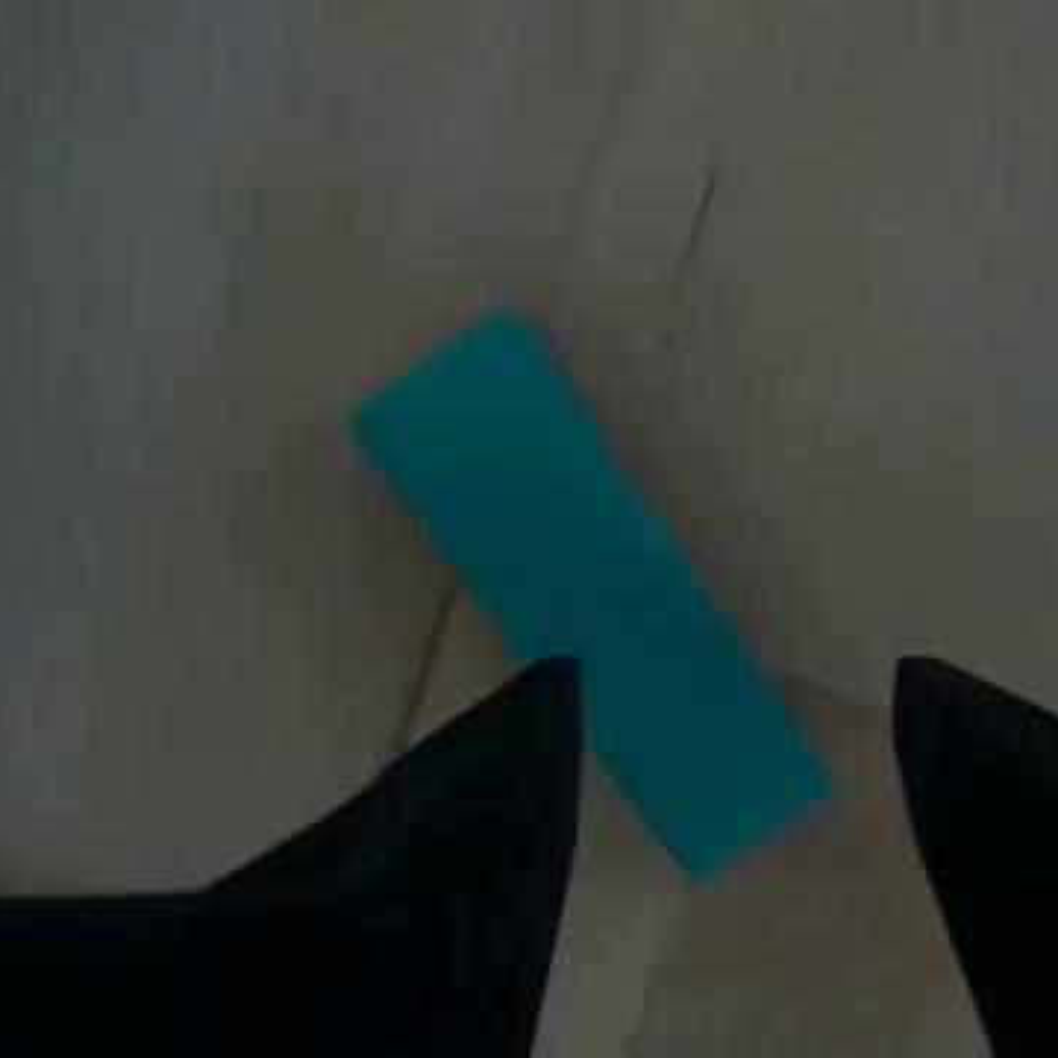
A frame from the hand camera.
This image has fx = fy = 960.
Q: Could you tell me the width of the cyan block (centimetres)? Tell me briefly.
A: Roughly 2.5 centimeters.
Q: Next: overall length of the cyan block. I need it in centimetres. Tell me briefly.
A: 7.6 centimeters or so.
